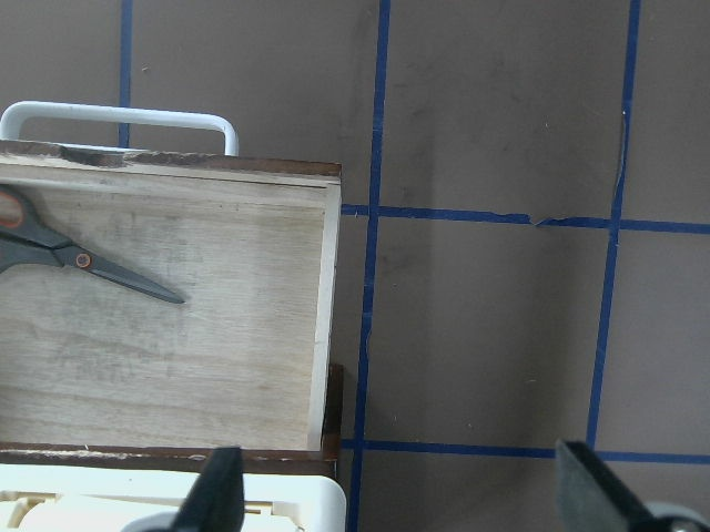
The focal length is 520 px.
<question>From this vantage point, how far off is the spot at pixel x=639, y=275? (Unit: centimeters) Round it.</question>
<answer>roughly 51 cm</answer>
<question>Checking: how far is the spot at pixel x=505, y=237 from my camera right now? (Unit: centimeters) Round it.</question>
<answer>roughly 50 cm</answer>
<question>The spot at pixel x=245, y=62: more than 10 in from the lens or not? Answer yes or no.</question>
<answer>yes</answer>
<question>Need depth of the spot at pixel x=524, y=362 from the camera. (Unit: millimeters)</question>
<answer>roughly 516 mm</answer>
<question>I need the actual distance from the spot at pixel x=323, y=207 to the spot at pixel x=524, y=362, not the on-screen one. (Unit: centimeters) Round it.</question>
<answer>roughly 27 cm</answer>
